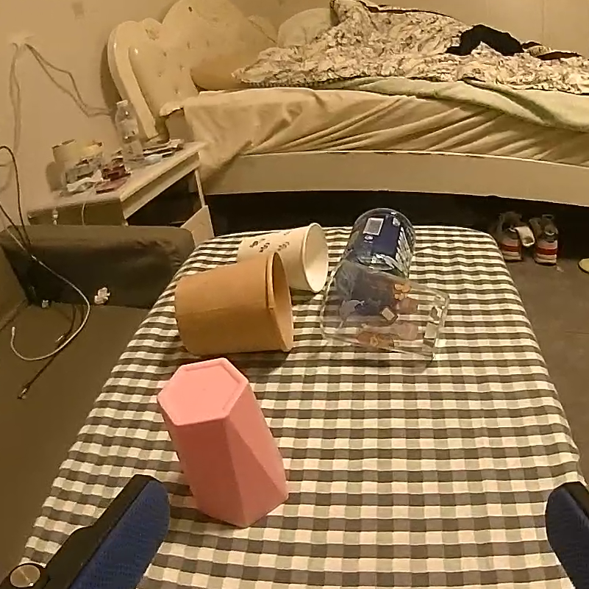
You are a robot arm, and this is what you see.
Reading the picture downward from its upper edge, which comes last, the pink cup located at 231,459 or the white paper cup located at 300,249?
The pink cup
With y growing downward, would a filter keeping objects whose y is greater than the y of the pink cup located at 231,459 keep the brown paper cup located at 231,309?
No
